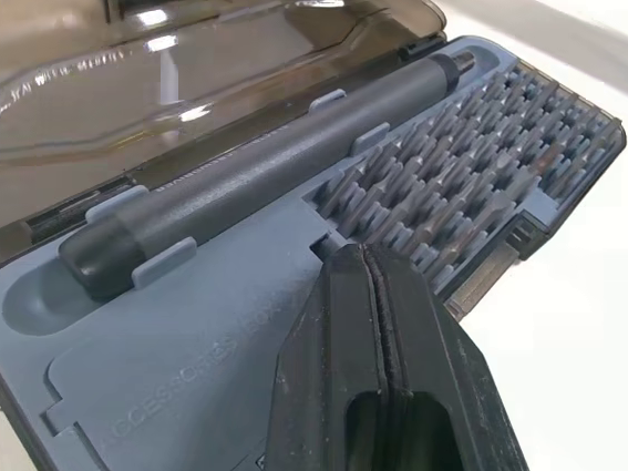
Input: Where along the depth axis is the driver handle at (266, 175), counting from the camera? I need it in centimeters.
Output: 13.1 cm or so.
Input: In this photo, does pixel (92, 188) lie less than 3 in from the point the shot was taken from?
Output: no
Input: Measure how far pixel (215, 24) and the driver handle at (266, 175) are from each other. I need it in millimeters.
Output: Looks like 81 mm.
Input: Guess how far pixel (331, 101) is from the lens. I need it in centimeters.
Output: Looks like 16.2 cm.
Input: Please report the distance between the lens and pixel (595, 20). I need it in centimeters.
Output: I'd say 24.3 cm.
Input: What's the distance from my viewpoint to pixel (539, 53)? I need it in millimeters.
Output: Maybe 201 mm.
